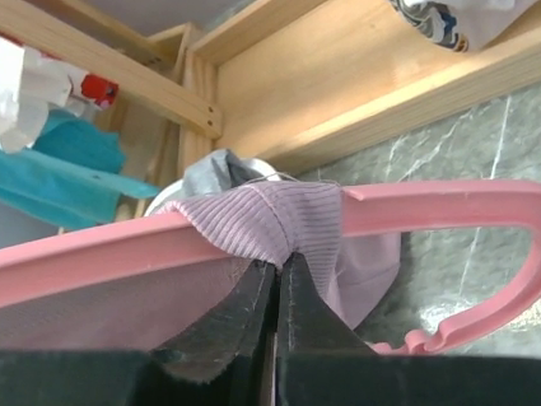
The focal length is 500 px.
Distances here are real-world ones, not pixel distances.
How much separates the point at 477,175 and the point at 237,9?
492 mm

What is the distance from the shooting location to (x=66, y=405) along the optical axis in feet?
0.107

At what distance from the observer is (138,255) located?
148 millimetres

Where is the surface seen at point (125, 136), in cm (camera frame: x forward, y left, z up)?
(85.1, 24.2, 11.1)

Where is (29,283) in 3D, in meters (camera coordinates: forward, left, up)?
(0.145, 0.068, -0.023)

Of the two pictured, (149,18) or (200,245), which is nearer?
(200,245)

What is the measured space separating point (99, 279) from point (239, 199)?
4.7cm

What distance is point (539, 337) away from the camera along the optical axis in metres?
0.362

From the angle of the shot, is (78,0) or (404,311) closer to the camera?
(404,311)

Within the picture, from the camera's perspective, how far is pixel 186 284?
0.161 m

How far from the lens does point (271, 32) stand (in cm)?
67.6

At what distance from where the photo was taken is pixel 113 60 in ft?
1.902

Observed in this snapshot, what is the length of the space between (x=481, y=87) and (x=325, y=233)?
13.20 inches

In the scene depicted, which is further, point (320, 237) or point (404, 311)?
point (404, 311)

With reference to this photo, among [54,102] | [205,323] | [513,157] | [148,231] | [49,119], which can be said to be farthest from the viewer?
[49,119]

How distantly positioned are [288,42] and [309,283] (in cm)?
58.0

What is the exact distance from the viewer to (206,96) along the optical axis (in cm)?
71.0

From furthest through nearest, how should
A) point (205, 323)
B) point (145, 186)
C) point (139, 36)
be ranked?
point (139, 36), point (145, 186), point (205, 323)

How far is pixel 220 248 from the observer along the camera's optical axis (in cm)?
15.1

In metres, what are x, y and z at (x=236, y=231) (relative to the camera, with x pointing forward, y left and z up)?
(0.143, 0.010, -0.008)

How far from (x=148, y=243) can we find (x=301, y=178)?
0.433 m

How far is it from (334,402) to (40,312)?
0.143 m

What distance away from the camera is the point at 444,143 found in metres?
0.461
